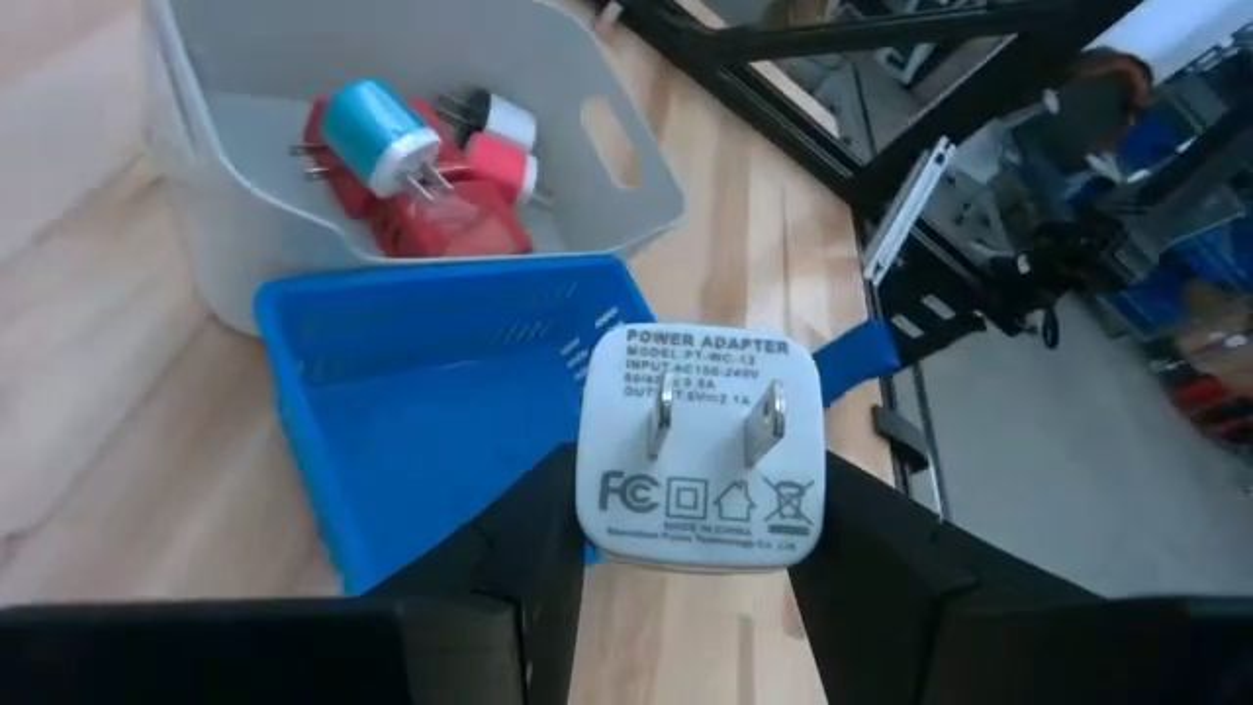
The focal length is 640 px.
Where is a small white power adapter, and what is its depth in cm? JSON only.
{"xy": [701, 439], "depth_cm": 8.4}
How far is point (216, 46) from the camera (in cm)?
25.5
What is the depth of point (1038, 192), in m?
3.638
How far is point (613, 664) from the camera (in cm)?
25.2
